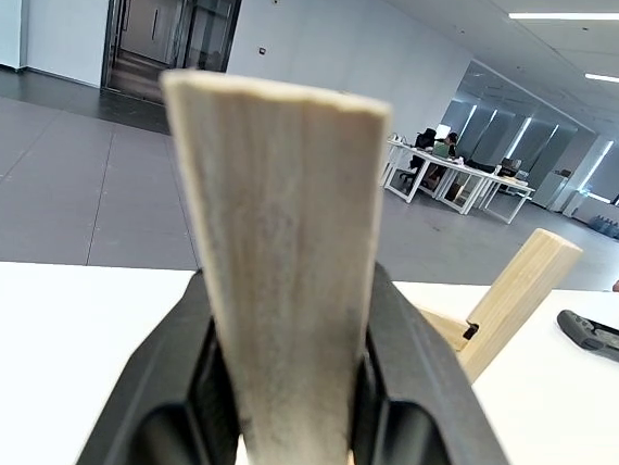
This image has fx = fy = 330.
1. Check which of point 278,376 and point 29,376 is farther from the camera.
point 29,376
2. Check which of point 15,318 and point 592,328 is farther from the camera.
point 592,328
3. Check which of point 262,87 and point 43,406 is farther from the camera.
point 43,406
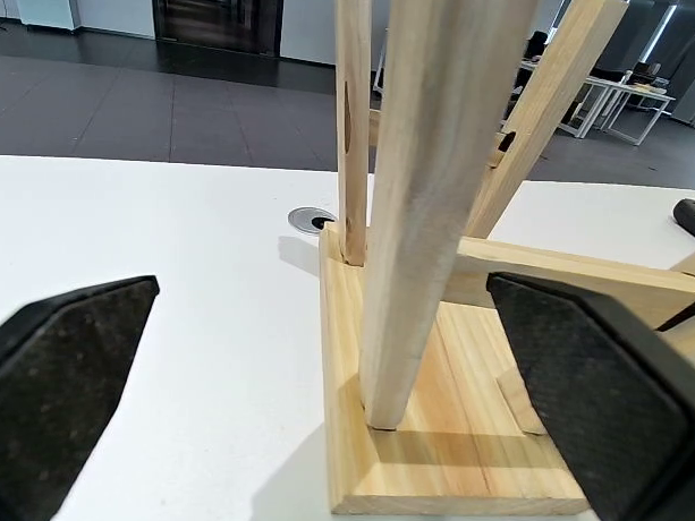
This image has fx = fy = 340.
4. Check which of point 574,503 and point 137,301 is farther from the camera.
point 574,503
5. Check which of point 417,485 and point 564,452 is farther from the camera.
point 417,485
6. Check which of point 208,426 and point 393,150 is farther from the camera.
point 208,426
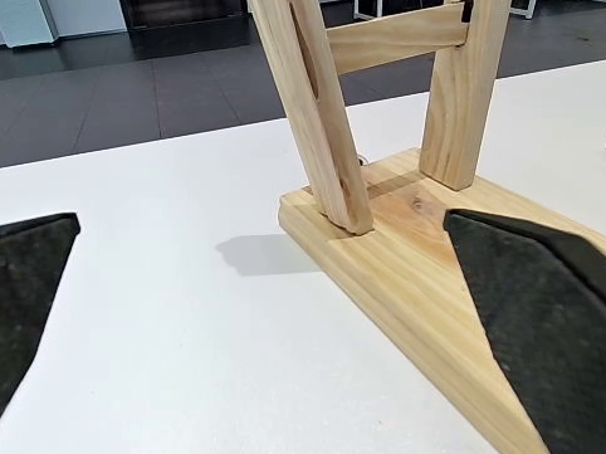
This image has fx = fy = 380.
7. Check which of point 583,186 and point 534,330 is farther from the camera.
point 583,186
8. Check which of point 534,182 and point 454,68 is farther from the camera.
point 534,182
9. Check which of point 184,282 and point 164,430 is farther from the camera.
point 184,282
